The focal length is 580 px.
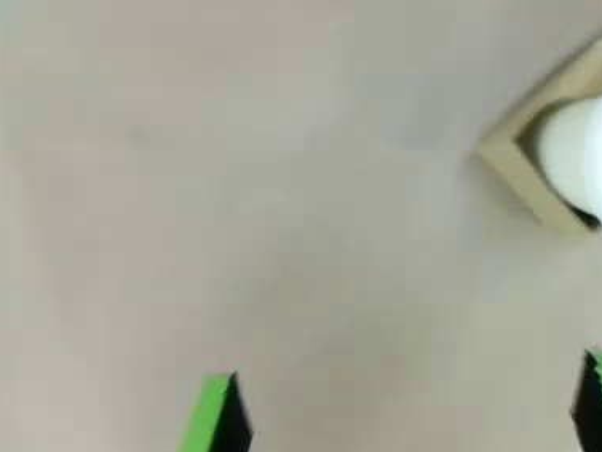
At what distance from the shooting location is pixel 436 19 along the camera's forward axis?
411 mm

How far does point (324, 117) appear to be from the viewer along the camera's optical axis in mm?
424

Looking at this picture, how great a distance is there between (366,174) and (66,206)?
0.241 meters

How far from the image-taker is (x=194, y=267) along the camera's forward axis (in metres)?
0.441

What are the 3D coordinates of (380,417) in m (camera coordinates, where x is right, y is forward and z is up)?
(0.061, 0.439, -0.152)

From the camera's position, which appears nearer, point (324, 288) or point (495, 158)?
point (495, 158)

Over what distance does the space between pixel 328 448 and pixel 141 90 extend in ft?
1.043

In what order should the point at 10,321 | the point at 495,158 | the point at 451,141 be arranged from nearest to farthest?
the point at 495,158, the point at 451,141, the point at 10,321

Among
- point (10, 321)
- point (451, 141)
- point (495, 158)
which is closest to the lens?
point (495, 158)

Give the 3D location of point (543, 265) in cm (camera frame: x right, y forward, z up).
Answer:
(18.7, 42.1, -3.1)

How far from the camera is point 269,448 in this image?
17.62 inches

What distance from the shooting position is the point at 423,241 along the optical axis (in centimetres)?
42.6

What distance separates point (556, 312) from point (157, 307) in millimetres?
316

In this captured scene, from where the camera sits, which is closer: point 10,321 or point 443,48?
point 443,48

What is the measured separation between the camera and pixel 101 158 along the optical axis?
43.9cm

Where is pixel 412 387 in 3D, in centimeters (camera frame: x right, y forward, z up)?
(8.6, 43.5, -12.7)

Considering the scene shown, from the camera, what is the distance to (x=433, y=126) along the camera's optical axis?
0.419 metres

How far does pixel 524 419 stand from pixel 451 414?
0.063 metres

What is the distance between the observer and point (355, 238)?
43.0 centimetres

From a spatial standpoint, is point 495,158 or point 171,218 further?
point 171,218

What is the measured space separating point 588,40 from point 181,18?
32.0cm

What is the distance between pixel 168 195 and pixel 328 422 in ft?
0.709

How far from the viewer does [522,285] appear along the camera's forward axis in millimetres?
423
